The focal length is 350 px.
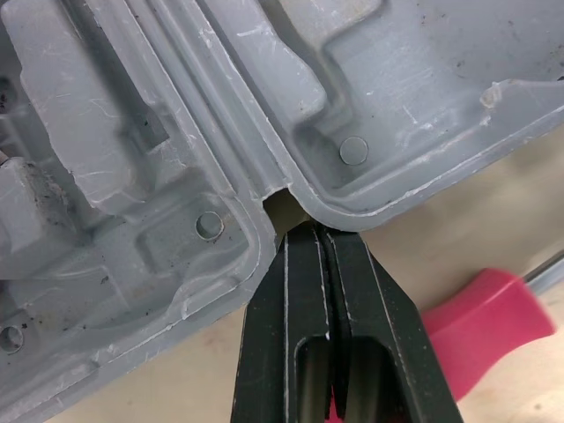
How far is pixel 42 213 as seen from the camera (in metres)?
0.106

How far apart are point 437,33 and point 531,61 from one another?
27 millimetres

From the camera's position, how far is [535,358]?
10.7cm

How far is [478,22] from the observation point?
0.098 m

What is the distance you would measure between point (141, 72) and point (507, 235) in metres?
0.116

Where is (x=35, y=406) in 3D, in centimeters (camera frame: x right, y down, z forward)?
(-7.1, 5.6, 9.8)

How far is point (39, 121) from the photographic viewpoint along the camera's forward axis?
115 millimetres

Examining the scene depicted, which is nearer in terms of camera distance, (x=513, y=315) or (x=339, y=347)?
(x=339, y=347)

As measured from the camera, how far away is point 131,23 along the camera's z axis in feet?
0.297

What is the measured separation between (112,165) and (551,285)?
5.30 inches

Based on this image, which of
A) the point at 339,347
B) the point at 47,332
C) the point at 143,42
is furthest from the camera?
the point at 47,332

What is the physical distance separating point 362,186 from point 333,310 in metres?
0.036

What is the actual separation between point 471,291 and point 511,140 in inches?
1.94

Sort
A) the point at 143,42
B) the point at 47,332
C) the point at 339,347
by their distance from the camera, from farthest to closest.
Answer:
the point at 47,332 → the point at 143,42 → the point at 339,347

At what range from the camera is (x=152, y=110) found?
10.4 cm

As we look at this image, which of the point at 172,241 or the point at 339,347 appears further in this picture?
the point at 172,241

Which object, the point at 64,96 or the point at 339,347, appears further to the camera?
the point at 64,96

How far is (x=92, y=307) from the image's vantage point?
0.115 meters

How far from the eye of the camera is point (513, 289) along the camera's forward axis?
10.1 centimetres

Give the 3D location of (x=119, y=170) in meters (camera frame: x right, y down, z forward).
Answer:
(-0.046, -0.012, 0.098)

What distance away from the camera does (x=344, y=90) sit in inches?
4.02

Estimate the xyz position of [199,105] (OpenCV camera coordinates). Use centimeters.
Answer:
(-2.1, -2.7, 8.7)

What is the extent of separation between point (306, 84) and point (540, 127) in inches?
2.20
